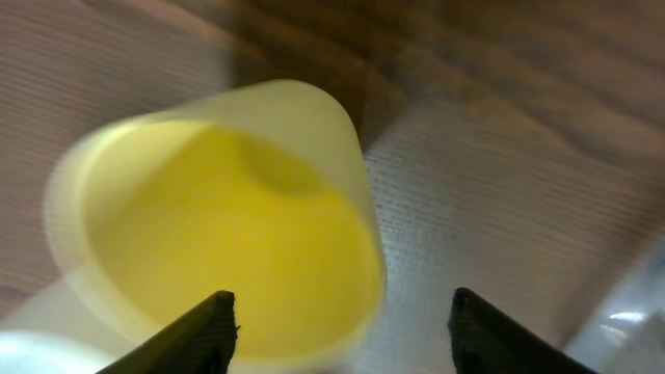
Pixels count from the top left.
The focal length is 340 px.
which is deeper the point at column 253, row 25 or the point at column 102, row 114 the point at column 102, row 114
Depth estimate for the point at column 70, row 292, please. In cm, please. 21.2 cm
Is the point at column 110, row 15 farther from the camera than the point at column 614, row 237, or is it the other way around? the point at column 614, row 237
the depth at the point at column 10, row 305? In cm, please. 22.4 cm
need distance the point at column 110, row 15 to the point at column 614, row 237
In cm, please. 23.3 cm
